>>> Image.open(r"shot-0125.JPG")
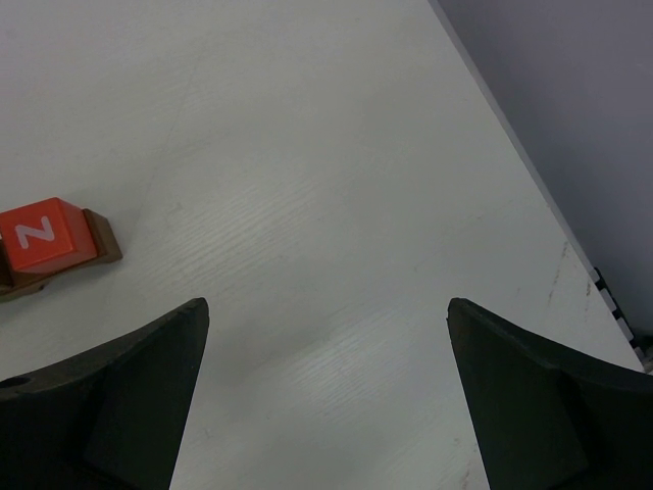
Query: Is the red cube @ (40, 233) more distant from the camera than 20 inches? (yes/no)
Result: no
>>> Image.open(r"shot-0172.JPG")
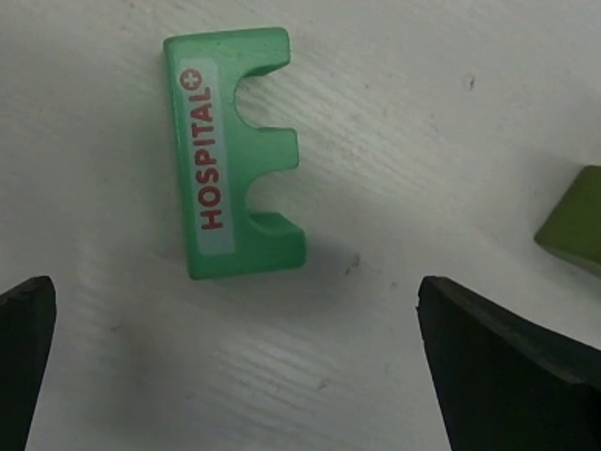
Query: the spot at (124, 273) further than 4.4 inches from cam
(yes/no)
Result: yes
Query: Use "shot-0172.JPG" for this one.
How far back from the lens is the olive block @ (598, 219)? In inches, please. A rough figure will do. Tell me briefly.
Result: Around 7 inches.
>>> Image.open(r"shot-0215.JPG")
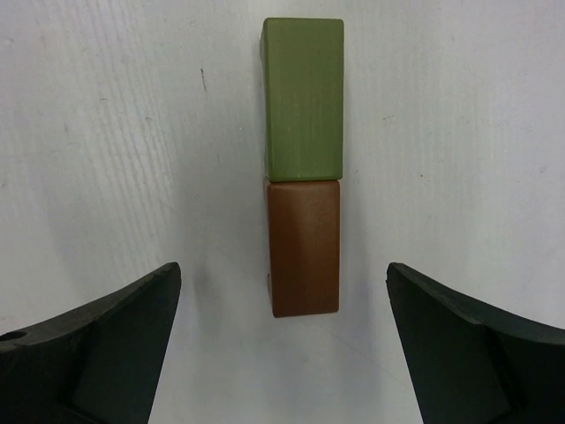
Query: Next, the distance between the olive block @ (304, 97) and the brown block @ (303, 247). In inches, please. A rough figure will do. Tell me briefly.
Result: Roughly 2 inches in a straight line.
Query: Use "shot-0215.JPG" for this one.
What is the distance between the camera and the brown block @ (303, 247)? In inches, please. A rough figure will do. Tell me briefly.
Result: It's about 6 inches away.
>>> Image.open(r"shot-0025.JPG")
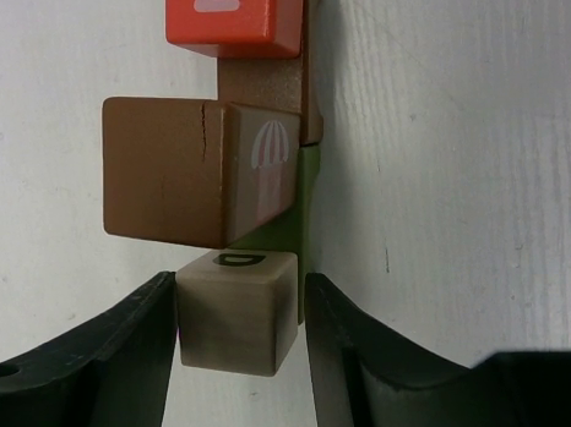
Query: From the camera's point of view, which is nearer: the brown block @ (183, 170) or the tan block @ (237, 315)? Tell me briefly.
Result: Should be the brown block.
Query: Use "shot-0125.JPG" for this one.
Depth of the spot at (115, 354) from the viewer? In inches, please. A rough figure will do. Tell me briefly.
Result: The camera is 4 inches from the spot at (115, 354).
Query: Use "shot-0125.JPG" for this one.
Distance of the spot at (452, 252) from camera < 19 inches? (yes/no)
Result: yes
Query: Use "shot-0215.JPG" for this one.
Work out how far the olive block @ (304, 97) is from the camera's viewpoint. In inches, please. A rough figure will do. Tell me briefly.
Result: Roughly 5 inches from the viewpoint.
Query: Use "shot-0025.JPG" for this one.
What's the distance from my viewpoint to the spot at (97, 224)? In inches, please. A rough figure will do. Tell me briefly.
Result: I'd say 8 inches.
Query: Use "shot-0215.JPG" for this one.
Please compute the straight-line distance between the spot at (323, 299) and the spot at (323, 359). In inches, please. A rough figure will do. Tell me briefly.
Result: I'd say 2 inches.
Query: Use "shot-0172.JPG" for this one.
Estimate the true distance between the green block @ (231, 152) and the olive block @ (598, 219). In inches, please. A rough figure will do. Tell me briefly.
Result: Approximately 4 inches.
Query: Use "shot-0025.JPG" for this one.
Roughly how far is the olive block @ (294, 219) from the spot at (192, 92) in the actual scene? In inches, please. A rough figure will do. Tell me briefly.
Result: That's roughly 3 inches.
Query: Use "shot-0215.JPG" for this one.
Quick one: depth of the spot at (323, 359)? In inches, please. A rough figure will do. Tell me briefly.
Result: I'd say 7 inches.
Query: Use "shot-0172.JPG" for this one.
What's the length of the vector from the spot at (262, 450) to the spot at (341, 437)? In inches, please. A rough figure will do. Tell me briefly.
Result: Around 1 inch, point to point.
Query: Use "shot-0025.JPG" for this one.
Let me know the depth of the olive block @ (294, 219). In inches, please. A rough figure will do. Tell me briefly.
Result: It's 6 inches away.
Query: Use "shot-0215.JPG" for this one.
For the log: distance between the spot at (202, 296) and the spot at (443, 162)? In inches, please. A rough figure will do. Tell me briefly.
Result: About 5 inches apart.
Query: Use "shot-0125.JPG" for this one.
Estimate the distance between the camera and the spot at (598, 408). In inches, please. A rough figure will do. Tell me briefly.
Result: I'd estimate 3 inches.
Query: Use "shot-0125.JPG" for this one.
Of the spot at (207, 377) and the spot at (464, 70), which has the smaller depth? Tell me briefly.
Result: the spot at (207, 377)
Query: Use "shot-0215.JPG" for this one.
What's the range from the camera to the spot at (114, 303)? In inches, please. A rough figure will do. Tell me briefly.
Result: Depth: 4 inches.
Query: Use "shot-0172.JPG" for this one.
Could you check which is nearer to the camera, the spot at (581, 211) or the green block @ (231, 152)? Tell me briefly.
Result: Going with the green block @ (231, 152).
